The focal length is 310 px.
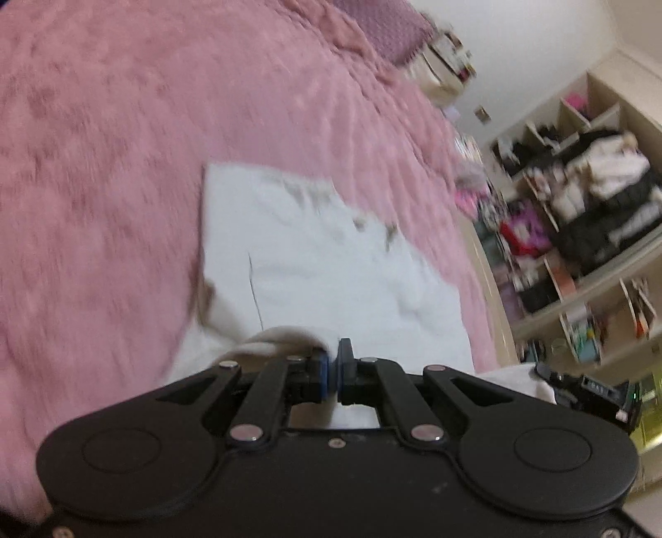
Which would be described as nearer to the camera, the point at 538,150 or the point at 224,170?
the point at 224,170

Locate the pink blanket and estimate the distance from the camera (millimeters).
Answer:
[104, 145], 220 millimeters

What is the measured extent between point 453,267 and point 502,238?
163.3cm

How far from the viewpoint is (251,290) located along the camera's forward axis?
0.907 ft

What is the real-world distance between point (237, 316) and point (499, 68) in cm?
258.1

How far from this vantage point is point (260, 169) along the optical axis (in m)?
0.365

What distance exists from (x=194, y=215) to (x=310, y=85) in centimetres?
55.1

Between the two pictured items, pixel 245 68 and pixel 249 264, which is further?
pixel 245 68

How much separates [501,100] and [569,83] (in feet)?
2.537

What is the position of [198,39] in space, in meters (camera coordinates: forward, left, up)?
(0.422, 0.269, 0.436)

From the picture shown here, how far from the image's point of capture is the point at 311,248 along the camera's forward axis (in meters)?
0.360

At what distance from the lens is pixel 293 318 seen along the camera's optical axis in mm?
292

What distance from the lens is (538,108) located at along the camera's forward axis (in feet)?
6.641

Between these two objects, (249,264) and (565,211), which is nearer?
(249,264)

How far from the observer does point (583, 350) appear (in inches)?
63.19

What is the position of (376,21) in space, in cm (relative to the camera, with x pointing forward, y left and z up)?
(139.9, -20.8, 146.6)

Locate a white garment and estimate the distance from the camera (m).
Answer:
(322, 264), 0.363 m

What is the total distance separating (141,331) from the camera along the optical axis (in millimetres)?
191

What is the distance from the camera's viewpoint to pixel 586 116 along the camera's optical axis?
1779 millimetres
